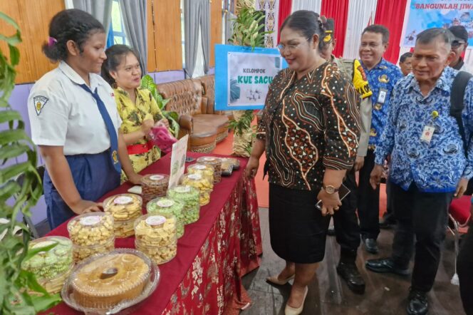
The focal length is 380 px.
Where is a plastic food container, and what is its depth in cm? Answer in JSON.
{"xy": [110, 281], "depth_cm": 113.9}
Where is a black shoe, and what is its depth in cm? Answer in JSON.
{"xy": [385, 266], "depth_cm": 248.5}
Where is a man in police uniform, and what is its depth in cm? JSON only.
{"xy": [350, 200], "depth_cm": 224.9}
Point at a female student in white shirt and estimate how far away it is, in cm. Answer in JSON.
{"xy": [77, 120], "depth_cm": 160.1}
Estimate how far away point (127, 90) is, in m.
2.135
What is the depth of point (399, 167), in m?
2.036
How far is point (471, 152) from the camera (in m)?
1.866
